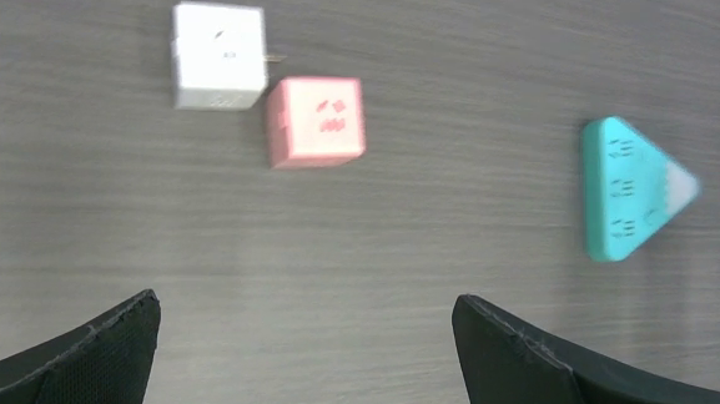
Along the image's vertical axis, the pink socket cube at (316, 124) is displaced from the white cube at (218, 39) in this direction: down.
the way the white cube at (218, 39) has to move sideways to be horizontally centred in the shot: right.
